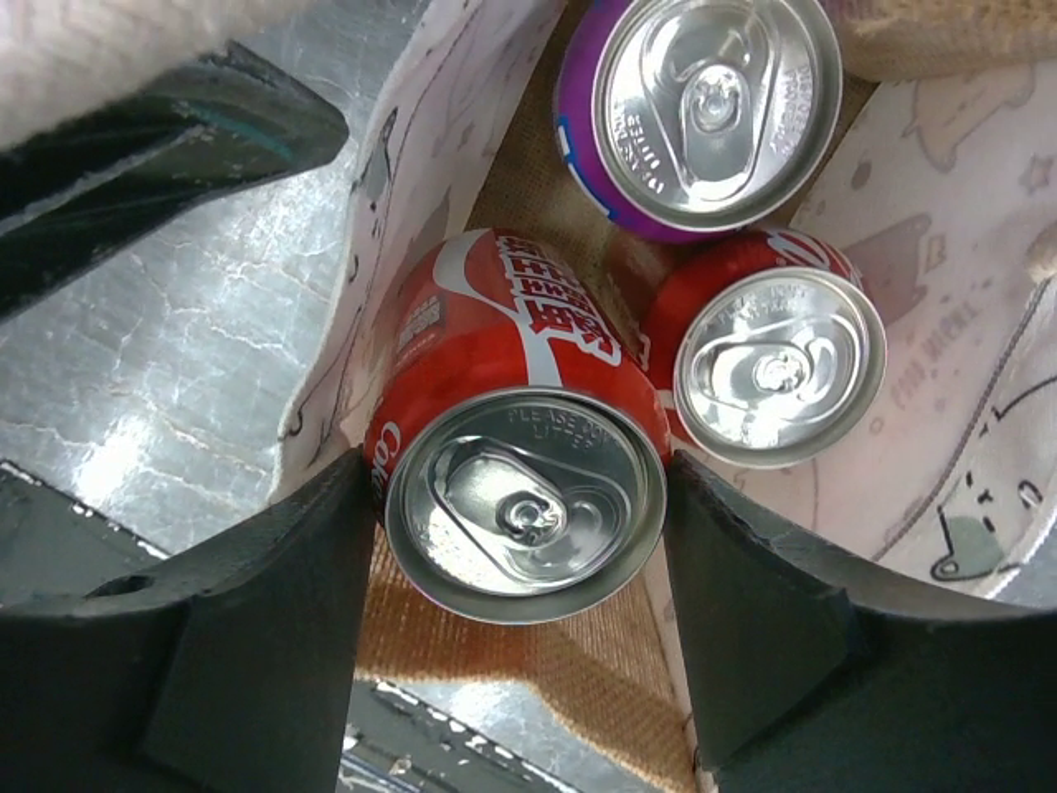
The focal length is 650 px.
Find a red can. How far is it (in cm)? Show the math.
Pixel: (516, 446)
Edges: (380, 400), (663, 463)
Span in pixels = sqrt((663 - 380)^2 + (463 - 400)^2) = 290 px
Actual span: about 5.5 cm
Distance = focal length * actual span / span in pixels = 650 * 5.5 / 290 = 12.3 cm
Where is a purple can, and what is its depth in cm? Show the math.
Pixel: (699, 106)
Edges: (555, 121), (834, 121)
Span in pixels = 834 - 555 = 279 px
Actual span: about 6.2 cm
Distance = focal length * actual span / span in pixels = 650 * 6.2 / 279 = 14.4 cm
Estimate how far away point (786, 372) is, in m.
0.16
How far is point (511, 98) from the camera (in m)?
0.23
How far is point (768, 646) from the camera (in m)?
0.08
